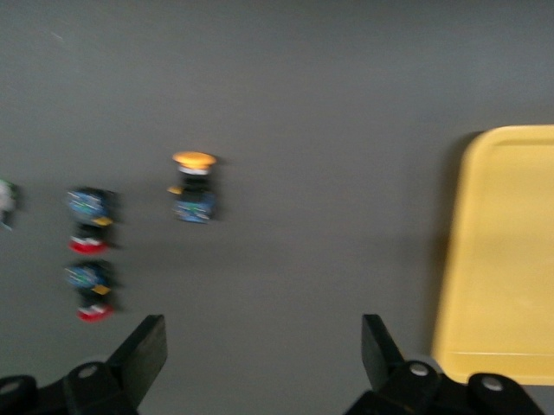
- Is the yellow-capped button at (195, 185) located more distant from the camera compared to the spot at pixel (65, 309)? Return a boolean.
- false
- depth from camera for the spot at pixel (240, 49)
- 35.9 cm
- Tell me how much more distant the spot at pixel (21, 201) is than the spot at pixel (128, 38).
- 6.8 cm
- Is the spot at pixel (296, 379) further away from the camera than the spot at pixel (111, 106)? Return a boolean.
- true
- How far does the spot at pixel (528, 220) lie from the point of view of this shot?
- 39.3 cm
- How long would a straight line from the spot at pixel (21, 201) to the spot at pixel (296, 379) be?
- 44.8 cm
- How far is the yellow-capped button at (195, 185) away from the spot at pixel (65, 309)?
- 28.9 cm
